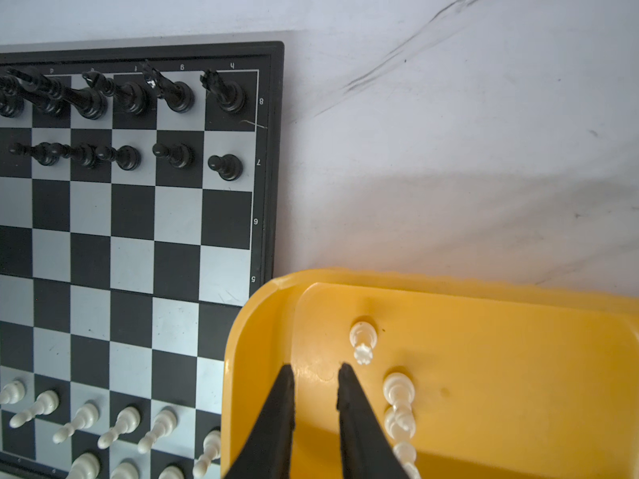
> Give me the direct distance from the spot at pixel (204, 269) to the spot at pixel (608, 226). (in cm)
It's about 24.8 cm.
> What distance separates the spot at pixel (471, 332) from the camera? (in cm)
It's roughly 17.4 cm from the lens.
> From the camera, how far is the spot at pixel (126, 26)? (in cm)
That's 19.6 cm.
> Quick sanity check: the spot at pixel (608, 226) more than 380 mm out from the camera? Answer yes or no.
No.
